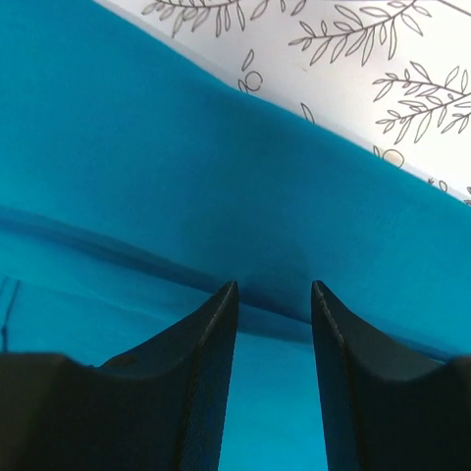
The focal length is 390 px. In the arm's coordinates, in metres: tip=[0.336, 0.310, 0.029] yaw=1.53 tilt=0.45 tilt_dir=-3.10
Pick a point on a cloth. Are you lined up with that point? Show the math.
Cloth: pixel (131, 183)
Spot straight below the gripper: (274, 277)
Gap right in the picture ≈ -0.052 m
Gap up in the picture ≈ 0.039 m
Picture right, in the arm's axes = (cos(yaw), sin(yaw)) = (cos(1.53), sin(1.53)) = (0.041, 0.999)
Picture up, in the arm's axes = (-sin(yaw), cos(yaw)) = (-0.999, 0.041)
Move = gap right × picture right + gap up × picture up = -0.052 × (0.041, 0.999) + 0.039 × (-0.999, 0.041) = (-0.041, -0.050) m
Target = tip + move = (0.336, 0.310) + (-0.041, -0.050) = (0.295, 0.260) m
Length of the move = √((-0.041)² + (-0.050)²) = 0.065 m
Lined up (within 0.02 m)? 0.065 ≥ 0.02, so no
